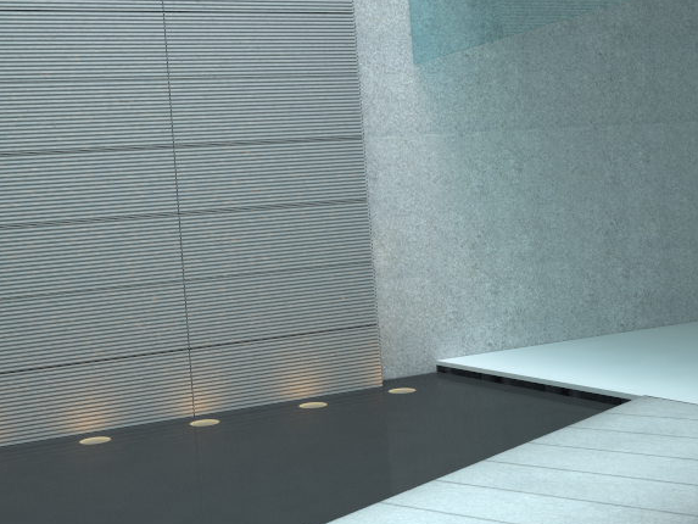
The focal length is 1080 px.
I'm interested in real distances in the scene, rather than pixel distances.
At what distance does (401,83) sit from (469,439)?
2.24 metres

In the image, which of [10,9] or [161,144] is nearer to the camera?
[10,9]

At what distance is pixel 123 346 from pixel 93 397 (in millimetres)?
257

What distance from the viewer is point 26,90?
4.59 m

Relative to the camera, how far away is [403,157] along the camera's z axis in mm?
5681

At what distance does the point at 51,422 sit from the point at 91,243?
31.3 inches

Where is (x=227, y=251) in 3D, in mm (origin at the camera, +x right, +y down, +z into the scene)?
(-570, -49, 5030)

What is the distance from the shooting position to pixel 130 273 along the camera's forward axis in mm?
4815

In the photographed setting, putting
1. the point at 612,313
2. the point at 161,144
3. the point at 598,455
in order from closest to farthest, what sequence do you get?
the point at 598,455, the point at 161,144, the point at 612,313

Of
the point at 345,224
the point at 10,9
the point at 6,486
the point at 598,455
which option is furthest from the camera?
the point at 345,224

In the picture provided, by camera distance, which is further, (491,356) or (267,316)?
(491,356)

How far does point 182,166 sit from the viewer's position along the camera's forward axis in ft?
16.1

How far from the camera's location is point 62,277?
4.66 m

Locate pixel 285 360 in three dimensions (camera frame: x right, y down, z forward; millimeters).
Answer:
(-303, 466, 5169)

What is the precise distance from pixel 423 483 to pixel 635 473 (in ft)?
2.19

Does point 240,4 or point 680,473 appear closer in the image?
point 680,473

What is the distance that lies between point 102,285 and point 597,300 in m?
2.94

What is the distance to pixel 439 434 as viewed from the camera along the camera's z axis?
4.24 m

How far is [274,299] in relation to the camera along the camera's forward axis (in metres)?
5.14

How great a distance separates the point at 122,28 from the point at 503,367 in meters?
2.45

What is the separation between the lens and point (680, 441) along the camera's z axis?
360cm

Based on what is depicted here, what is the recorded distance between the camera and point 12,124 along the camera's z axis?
14.9ft

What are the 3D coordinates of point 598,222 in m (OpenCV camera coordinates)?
(1.43, -0.23, 6.29)
